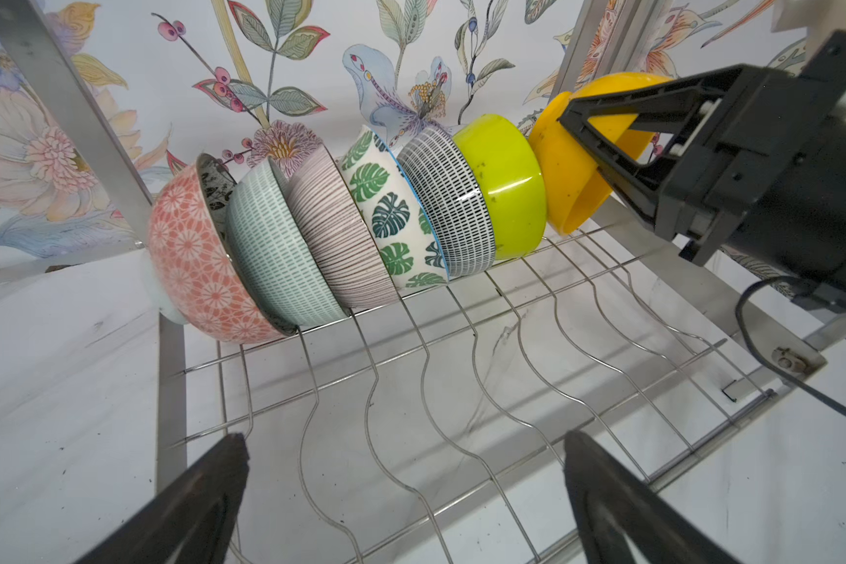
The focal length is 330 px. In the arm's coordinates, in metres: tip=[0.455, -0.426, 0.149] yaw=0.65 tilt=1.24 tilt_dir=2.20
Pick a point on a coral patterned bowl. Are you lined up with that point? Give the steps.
Coral patterned bowl: pixel (200, 281)
Spot straight below the gripper: (389, 536)
Offset right in the picture ≈ -0.096 m
Offset up in the picture ≈ 0.079 m
Picture right, in the arm's axes = (cos(yaw), sin(yaw)) = (cos(0.65), sin(0.65)) = (0.796, 0.605)
Picture up, in the arm's axes = (-sin(yaw), cos(yaw)) = (-0.605, 0.796)
Move = offset right × picture right + offset up × picture up = -0.096 × (0.796, 0.605) + 0.079 × (-0.605, 0.796) = (-0.124, 0.005) m
New position = tip + move = (0.455, -0.426) + (-0.124, 0.005) = (0.331, -0.421) m
Length of the move = √((-0.124)² + 0.005²) = 0.124 m
Lined up (within 0.02 m)? 0.124 ≥ 0.02, so no
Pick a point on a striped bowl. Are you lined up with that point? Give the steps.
Striped bowl: pixel (324, 211)
Spot straight below the gripper: (389, 536)
Offset right in the picture ≈ -0.043 m
Offset up in the picture ≈ 0.122 m
Picture right, in the arm's axes = (cos(yaw), sin(yaw)) = (cos(0.65), sin(0.65)) = (0.796, 0.605)
Picture up, in the arm's axes = (-sin(yaw), cos(yaw)) = (-0.605, 0.796)
Move = offset right × picture right + offset up × picture up = -0.043 × (0.796, 0.605) + 0.122 × (-0.605, 0.796) = (-0.108, 0.071) m
New position = tip + move = (0.455, -0.426) + (-0.108, 0.071) = (0.347, -0.355) m
Length of the move = √((-0.108)² + 0.071²) = 0.129 m
Lined up (within 0.02 m)? 0.129 ≥ 0.02, so no
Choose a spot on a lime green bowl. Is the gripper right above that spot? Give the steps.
Lime green bowl: pixel (494, 146)
Spot straight below the gripper: (389, 536)
Offset right in the picture ≈ 0.065 m
Offset up in the picture ≈ 0.186 m
Picture right, in the arm's axes = (cos(yaw), sin(yaw)) = (cos(0.65), sin(0.65)) = (0.796, 0.605)
Picture up, in the arm's axes = (-sin(yaw), cos(yaw)) = (-0.605, 0.796)
Move = offset right × picture right + offset up × picture up = 0.065 × (0.796, 0.605) + 0.186 × (-0.605, 0.796) = (-0.061, 0.187) m
New position = tip + move = (0.455, -0.426) + (-0.061, 0.187) = (0.394, -0.239) m
Length of the move = √((-0.061)² + 0.187²) = 0.197 m
Lined up (within 0.02 m)? 0.197 ≥ 0.02, so no
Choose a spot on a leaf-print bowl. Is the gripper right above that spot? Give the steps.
Leaf-print bowl: pixel (379, 187)
Spot straight below the gripper: (389, 536)
Offset right in the picture ≈ -0.012 m
Offset up in the picture ≈ 0.137 m
Picture right, in the arm's axes = (cos(yaw), sin(yaw)) = (cos(0.65), sin(0.65)) = (0.796, 0.605)
Picture up, in the arm's axes = (-sin(yaw), cos(yaw)) = (-0.605, 0.796)
Move = offset right × picture right + offset up × picture up = -0.012 × (0.796, 0.605) + 0.137 × (-0.605, 0.796) = (-0.092, 0.102) m
New position = tip + move = (0.455, -0.426) + (-0.092, 0.102) = (0.363, -0.324) m
Length of the move = √((-0.092)² + 0.102²) = 0.137 m
Lined up (within 0.02 m)? 0.137 ≥ 0.02, so no
